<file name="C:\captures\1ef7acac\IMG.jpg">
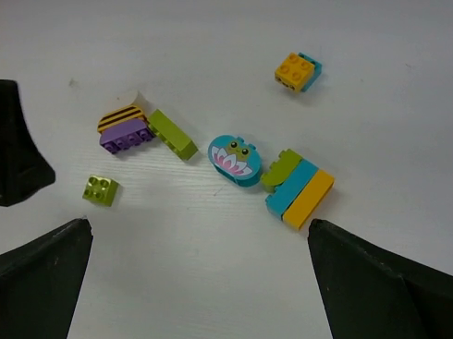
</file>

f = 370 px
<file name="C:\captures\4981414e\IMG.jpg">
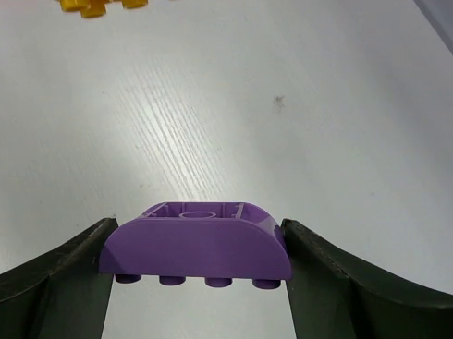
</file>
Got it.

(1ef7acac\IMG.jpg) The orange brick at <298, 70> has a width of 34 mm.
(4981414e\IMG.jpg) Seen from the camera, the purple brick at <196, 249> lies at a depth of 114 mm.
